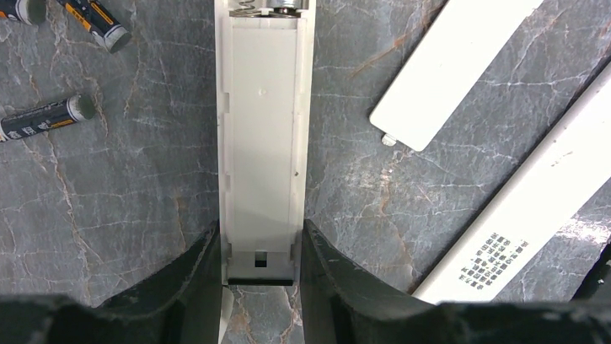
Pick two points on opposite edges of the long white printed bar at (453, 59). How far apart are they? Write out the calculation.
Physical size ≈ 2.3 cm
Edge pixels: (424, 36), (477, 79)
Size in pixels = √((477 - 424)² + (79 - 36)²) = 68 px
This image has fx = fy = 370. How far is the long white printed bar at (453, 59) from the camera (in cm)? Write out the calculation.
Depth = focal length · physical size / size in pixels = 370 · 2.3 / 68 = 12.5 cm
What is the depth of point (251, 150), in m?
0.117
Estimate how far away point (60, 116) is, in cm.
13.2
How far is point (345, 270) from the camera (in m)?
0.092
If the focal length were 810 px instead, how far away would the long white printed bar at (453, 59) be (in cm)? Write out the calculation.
Depth = focal length · physical size / size in pixels = 810 · 2.3 / 68 = 27.4 cm
